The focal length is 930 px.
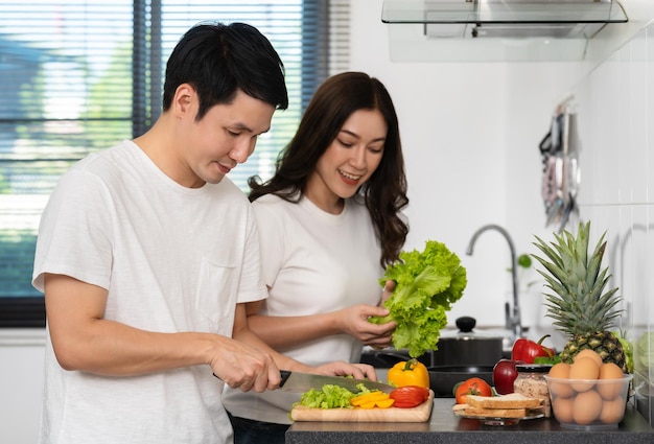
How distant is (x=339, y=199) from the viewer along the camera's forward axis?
257cm

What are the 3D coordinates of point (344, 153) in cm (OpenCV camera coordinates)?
(4, -18, 242)

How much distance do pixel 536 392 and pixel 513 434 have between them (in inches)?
8.3

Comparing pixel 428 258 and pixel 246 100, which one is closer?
pixel 246 100

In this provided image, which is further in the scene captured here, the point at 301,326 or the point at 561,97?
the point at 561,97

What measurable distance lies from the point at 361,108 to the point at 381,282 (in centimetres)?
46

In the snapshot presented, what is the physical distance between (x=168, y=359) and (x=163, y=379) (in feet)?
0.29

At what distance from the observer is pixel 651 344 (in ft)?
6.12

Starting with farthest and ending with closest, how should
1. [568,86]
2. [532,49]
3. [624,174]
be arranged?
[568,86], [532,49], [624,174]

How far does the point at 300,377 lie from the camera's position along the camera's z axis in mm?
1930

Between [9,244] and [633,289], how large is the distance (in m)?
3.25

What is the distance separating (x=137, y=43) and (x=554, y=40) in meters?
2.32

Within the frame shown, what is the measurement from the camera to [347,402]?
183 cm

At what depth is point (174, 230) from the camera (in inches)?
71.8

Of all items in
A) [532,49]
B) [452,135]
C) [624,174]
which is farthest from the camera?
[452,135]

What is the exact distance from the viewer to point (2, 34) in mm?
4500

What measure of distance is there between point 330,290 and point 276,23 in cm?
242

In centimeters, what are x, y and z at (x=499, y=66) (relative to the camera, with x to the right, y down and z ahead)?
(80, -72, 428)

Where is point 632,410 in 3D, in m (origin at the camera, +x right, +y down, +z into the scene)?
(0.64, 0.39, 1.95)

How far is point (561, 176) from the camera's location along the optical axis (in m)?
3.41

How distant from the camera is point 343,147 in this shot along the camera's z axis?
7.97 feet

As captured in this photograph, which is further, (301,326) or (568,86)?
(568,86)

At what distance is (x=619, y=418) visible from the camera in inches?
66.8
